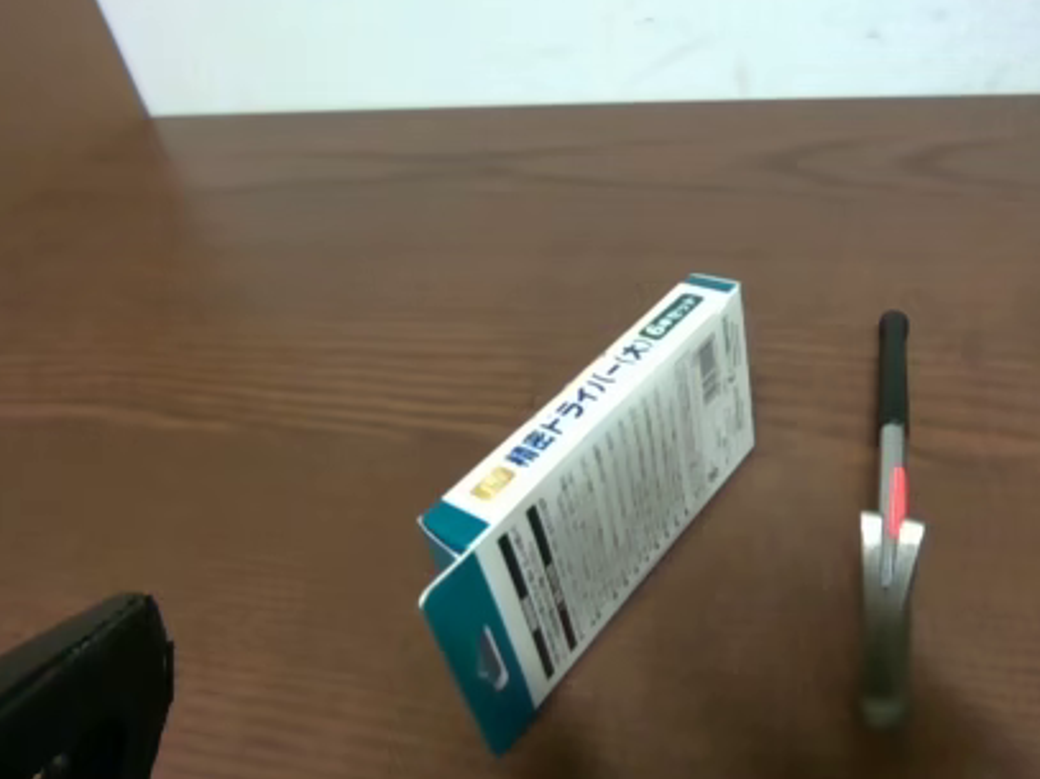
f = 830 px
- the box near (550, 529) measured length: 145 mm
